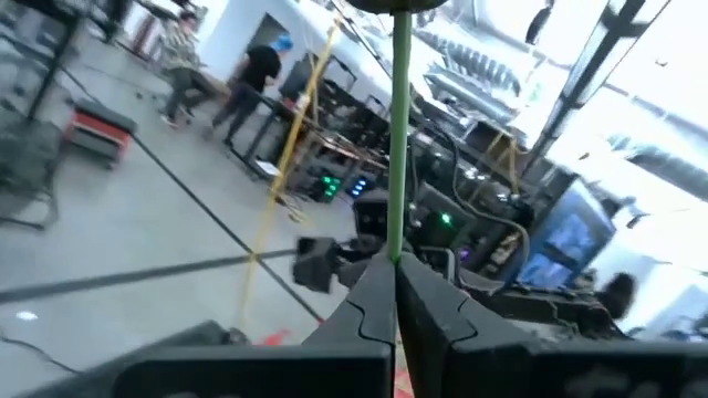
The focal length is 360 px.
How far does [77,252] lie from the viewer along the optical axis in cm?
172.8

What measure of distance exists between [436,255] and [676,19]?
11.419 feet

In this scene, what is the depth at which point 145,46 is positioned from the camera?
4.528 m

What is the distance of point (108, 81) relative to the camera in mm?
4088

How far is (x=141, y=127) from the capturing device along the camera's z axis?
351.1 centimetres

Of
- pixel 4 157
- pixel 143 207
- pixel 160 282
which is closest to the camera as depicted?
pixel 4 157

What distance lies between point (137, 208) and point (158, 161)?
904mm

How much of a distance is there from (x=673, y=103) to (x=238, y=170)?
4.343 meters

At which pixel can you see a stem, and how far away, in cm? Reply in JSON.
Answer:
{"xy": [399, 132], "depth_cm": 9.3}

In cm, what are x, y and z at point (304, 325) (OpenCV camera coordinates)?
(-34.1, 80.7, 234.1)

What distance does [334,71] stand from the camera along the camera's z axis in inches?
178.66

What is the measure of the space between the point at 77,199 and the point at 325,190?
2.962 meters

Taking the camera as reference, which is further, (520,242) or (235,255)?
(235,255)

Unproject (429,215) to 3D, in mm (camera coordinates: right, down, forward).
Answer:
(85, 15, 417)

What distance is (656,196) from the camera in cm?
375.9

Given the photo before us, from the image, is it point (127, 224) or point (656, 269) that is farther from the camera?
point (656, 269)

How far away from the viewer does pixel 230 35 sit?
4.525 meters

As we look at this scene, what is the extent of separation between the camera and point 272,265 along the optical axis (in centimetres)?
274.5
